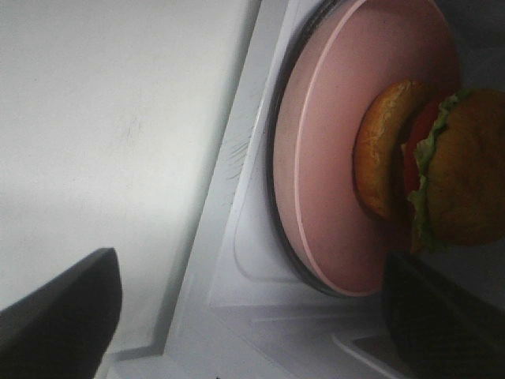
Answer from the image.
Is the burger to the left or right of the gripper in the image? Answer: right
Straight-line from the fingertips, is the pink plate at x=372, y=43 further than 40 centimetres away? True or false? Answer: false
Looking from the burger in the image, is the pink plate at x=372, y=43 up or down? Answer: up
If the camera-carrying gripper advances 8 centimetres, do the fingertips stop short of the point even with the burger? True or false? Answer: true
